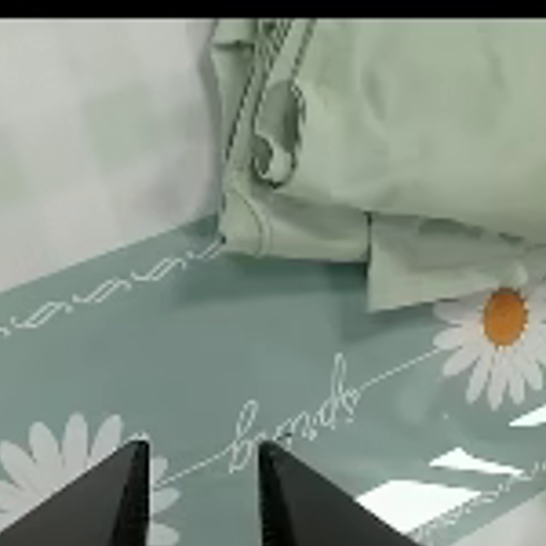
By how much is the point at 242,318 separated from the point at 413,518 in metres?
0.186

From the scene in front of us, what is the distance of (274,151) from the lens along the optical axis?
19.83 inches

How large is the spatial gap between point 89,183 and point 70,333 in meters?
0.079

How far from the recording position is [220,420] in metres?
0.500

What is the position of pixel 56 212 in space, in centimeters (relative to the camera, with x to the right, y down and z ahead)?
(-11.2, -3.1, 45.1)

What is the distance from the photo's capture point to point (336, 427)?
0.539m

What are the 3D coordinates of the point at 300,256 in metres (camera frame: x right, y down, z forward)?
(0.016, -0.010, 0.520)

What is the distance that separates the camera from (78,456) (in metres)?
0.460

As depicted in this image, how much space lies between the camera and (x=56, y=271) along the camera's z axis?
45.2 cm

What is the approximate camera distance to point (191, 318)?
1.605ft

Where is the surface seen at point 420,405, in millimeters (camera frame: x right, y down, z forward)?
(95, 86, 569)

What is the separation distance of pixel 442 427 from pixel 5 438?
286 mm

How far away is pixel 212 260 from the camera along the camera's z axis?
495 millimetres

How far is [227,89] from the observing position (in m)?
0.494

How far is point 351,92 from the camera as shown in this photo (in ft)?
1.742

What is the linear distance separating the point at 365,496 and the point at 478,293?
155 millimetres

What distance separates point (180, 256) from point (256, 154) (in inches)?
2.91

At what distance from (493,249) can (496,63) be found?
119 millimetres
